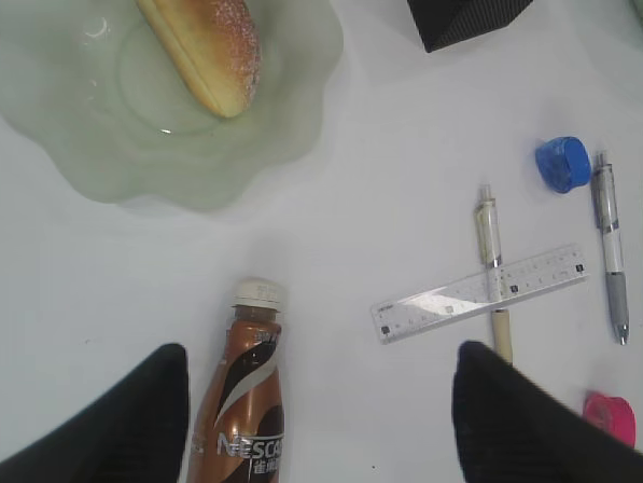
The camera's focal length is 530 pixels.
Out of the bread and the plate near x=87, y=83, which is closer to the end effector? -> Closest is the bread.
Which way should I jog the tool to line it up with the Nescafe coffee bottle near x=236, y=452, left or right? -> That's left.
Tell me how much farther the gripper must advance to line up with the Nescafe coffee bottle. -> Roughly 153 mm ahead of the tips.
Robot, how far up or down in your own frame do you need to shift to line up with the Nescafe coffee bottle? -> Shift 162 mm down to line up.
